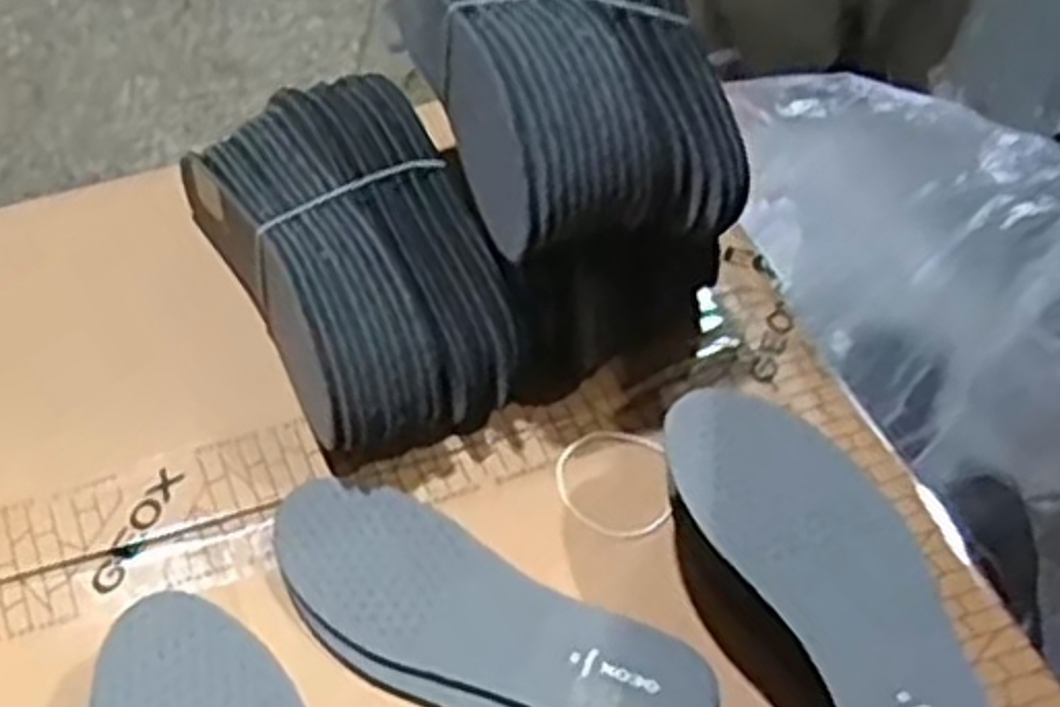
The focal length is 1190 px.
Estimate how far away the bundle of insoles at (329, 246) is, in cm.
56.8
